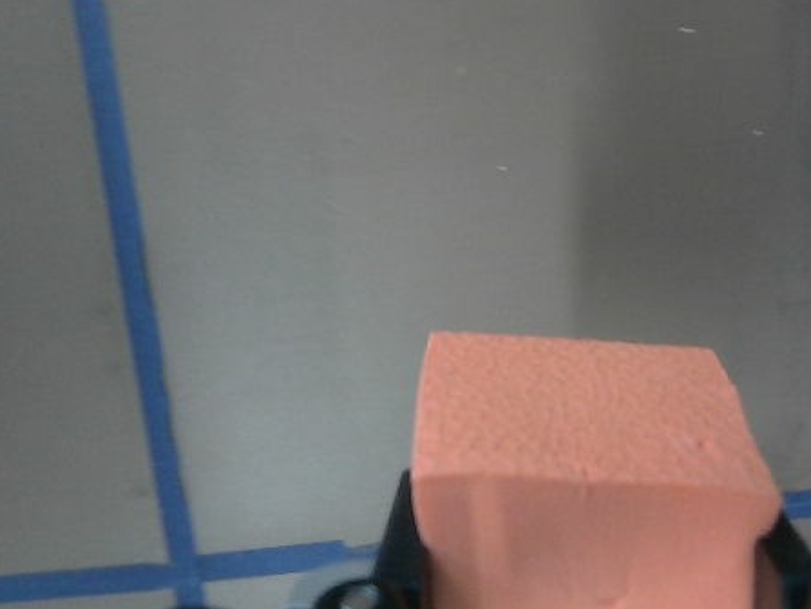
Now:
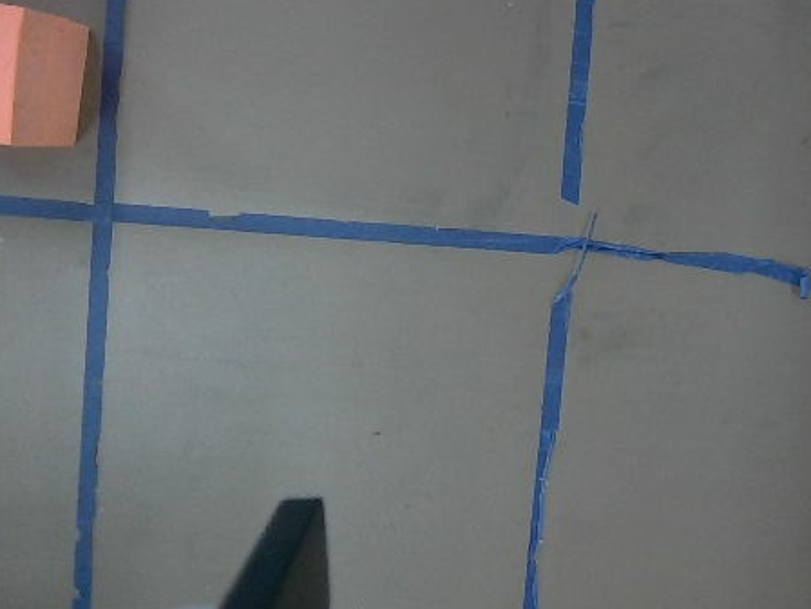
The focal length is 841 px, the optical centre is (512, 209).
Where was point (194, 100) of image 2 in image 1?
[289, 384]
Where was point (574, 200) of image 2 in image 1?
out of view
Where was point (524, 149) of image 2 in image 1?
out of view
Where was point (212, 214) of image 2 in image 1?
[352, 548]
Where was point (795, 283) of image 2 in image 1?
out of view
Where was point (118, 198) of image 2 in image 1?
[205, 550]
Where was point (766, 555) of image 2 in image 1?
out of view
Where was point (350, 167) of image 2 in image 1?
hidden
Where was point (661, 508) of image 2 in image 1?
out of view
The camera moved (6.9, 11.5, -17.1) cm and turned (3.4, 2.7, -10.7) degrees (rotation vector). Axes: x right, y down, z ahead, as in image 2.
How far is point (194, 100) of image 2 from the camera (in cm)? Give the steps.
In image 1: (289, 384)
Lens distortion: small
Without the rotation = (289, 384) rotated by (-3.4, -2.7, 10.7) degrees = (209, 390)
Disparity in y = 390 - 100 = 290 px
Pixels from centre = 390 - 209 = 181 px
Depth = (focal length * move down - pixels from centre * move ahead) / disparity = (841 * 11.5 - 181 * (-17.1)) / 290 = (9671.5 - (-3095.1)) / 290 = 12766.6 / 290 = 44.0 cm
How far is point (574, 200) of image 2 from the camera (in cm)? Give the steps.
In image 1: out of view, so can't triangulate
Depth by eye: about 45.1 cm
